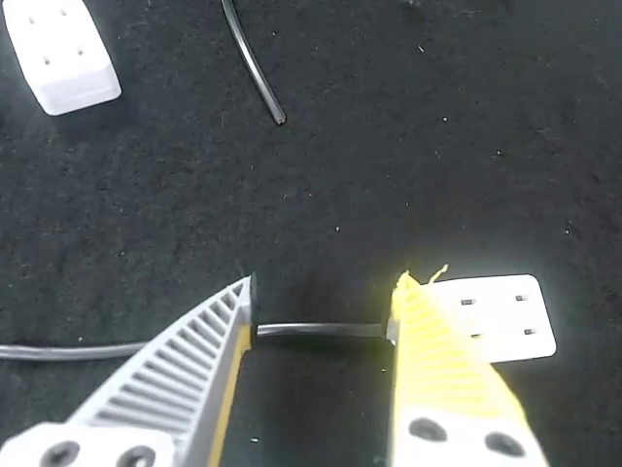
pixel <482, 428> distance from viewpoint (cm)	7.6
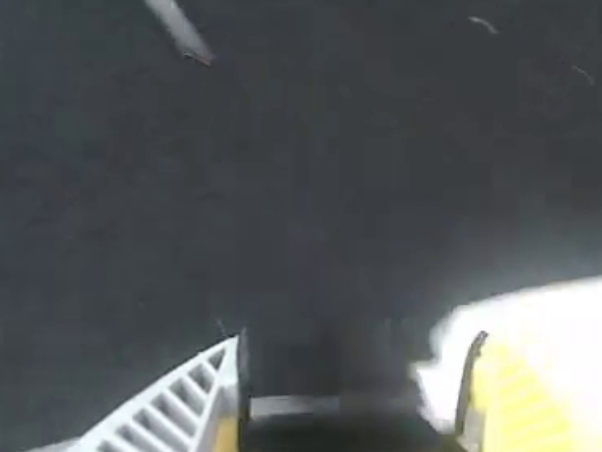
pixel <593, 113> distance from viewpoint (cm)	19.9
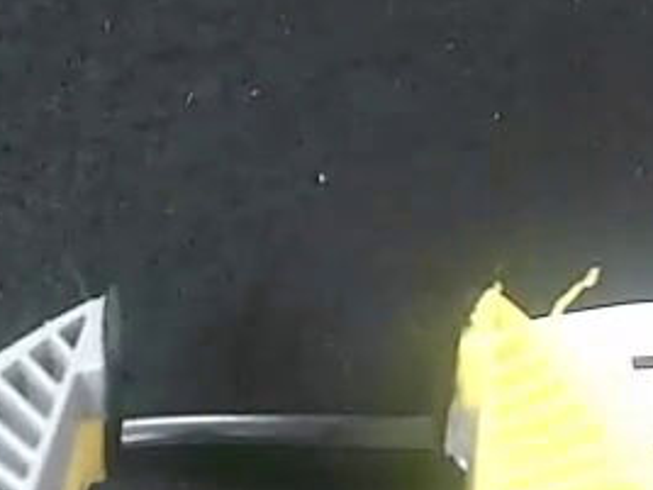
pixel <537, 18> distance from viewpoint (cm)	20.1
